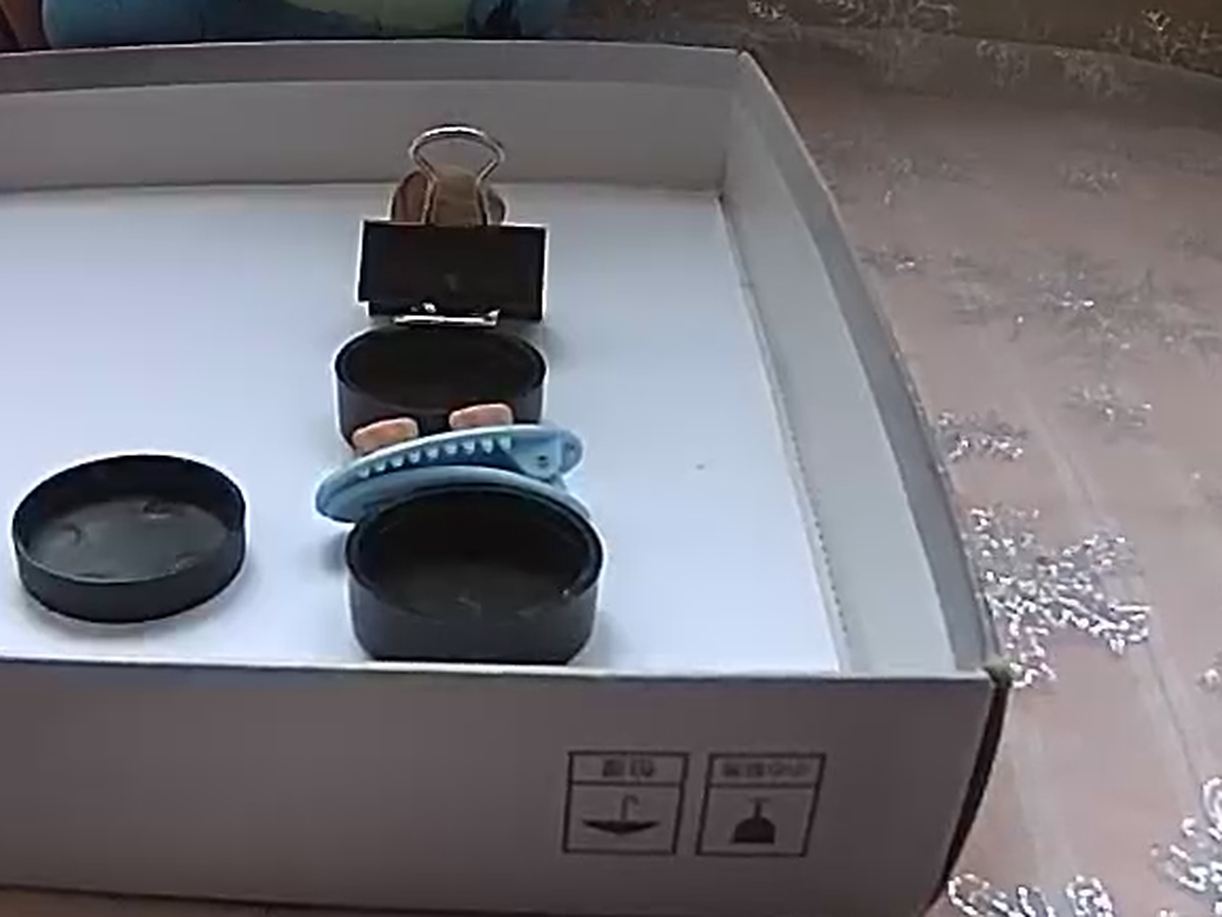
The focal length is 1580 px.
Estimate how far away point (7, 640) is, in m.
0.211
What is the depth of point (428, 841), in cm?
16.6
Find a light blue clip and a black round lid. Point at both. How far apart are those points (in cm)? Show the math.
Light blue clip: at (534, 460), depth ≈ 22.5 cm
Black round lid: at (123, 536), depth ≈ 22.4 cm
Gap in the image plane ≈ 6.0 cm
Depth gap = 22.5 - 22.4 = 0.1 cm
Distance = √(gap in the image plane² + depth gap²) = √(6.0² + 0.1²) = 6.0 cm
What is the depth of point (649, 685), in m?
0.152
